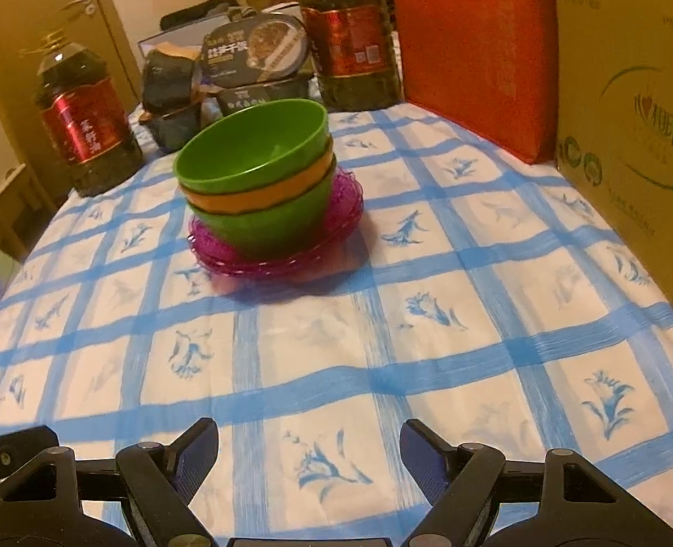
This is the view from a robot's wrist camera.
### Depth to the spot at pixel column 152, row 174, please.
Roughly 66.6 cm.

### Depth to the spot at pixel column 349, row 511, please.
Roughly 22.3 cm.

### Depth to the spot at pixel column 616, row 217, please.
Roughly 37.8 cm.

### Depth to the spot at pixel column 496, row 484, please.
Roughly 7.6 cm.

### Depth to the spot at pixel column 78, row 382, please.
Roughly 33.7 cm.

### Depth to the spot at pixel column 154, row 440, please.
Roughly 28.1 cm.

